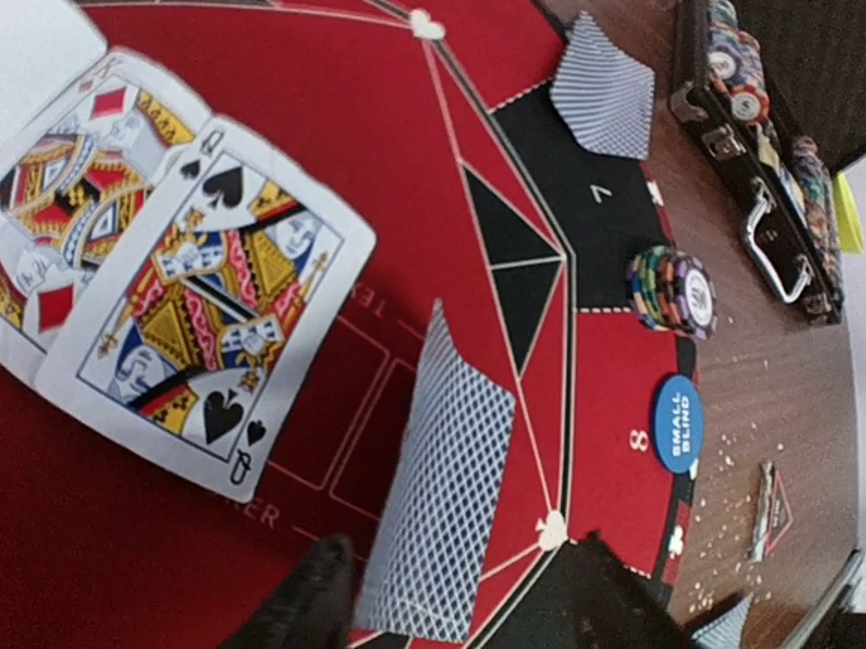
the face-up card @ (184,350) relative to the jaws, all three axes please
[a] left: 6.5 centimeters; up: 3.3 centimeters; forward: 2.7 centimeters
[b] right: 6.5 centimeters; up: 3.3 centimeters; forward: 2.7 centimeters
[c] right: 6.5 centimeters; down: 3.3 centimeters; forward: 2.7 centimeters
[d] left: 6.5 centimeters; down: 3.3 centimeters; forward: 2.7 centimeters
[a] left: 6.5 centimeters; up: 3.3 centimeters; forward: 2.7 centimeters
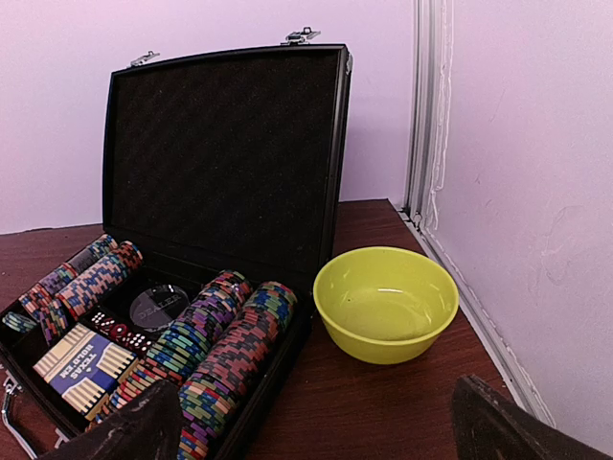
the black hinged case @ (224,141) relative to the jaws, all three axes please
[a] left: 8.3 centimeters; up: 4.6 centimeters; forward: 23.7 centimeters
[b] right: 8.3 centimeters; down: 4.6 centimeters; forward: 23.7 centimeters
[c] left: 8.3 centimeters; down: 4.6 centimeters; forward: 23.7 centimeters
[d] right: 8.3 centimeters; up: 4.6 centimeters; forward: 23.7 centimeters
[a] left: 8.3 centimeters; up: 4.6 centimeters; forward: 23.7 centimeters
